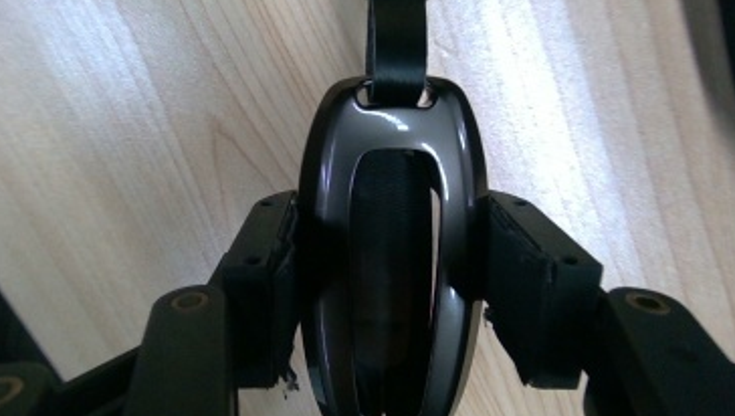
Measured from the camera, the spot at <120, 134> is 0.138m away.
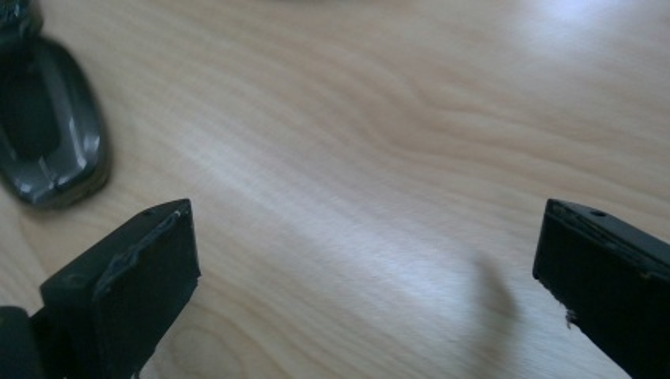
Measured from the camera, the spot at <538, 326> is 0.100m away.
